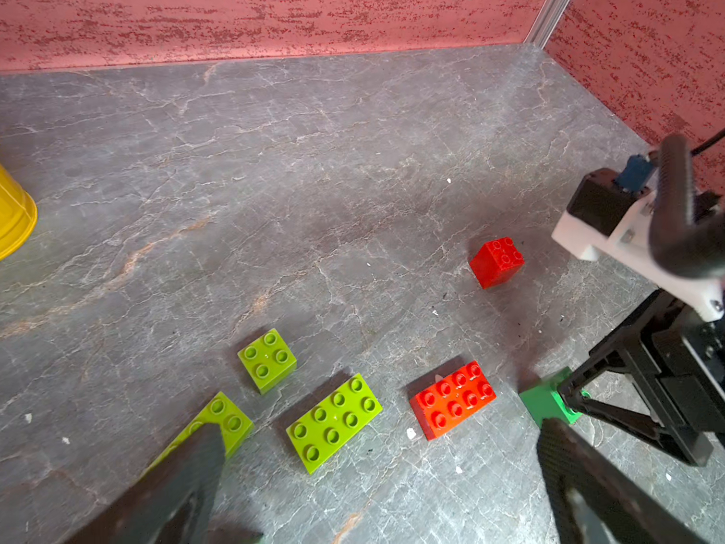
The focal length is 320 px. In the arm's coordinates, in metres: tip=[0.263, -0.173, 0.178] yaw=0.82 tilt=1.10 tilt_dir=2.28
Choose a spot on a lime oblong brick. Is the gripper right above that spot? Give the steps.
Lime oblong brick: pixel (332, 421)
Where the gripper would land: (330, 474)
Error right in the picture ≈ -0.003 m
Error up in the picture ≈ 0.029 m
Picture right, in the arm's axes = (cos(yaw), sin(yaw)) = (cos(0.82), sin(0.82)) = (0.682, 0.731)
Picture up, in the arm's axes = (-sin(yaw), cos(yaw)) = (-0.731, 0.682)
Move = error right × picture right + error up × picture up = -0.003 × (0.682, 0.731) + 0.029 × (-0.731, 0.682) = (-0.023, 0.018) m
Target = tip + move = (0.263, -0.173) + (-0.023, 0.018) = (0.240, -0.155) m
Length of the move = √((-0.023)² + 0.018²) = 0.029 m
Lined up (within 0.02 m)? 0.029 ≥ 0.02, so no
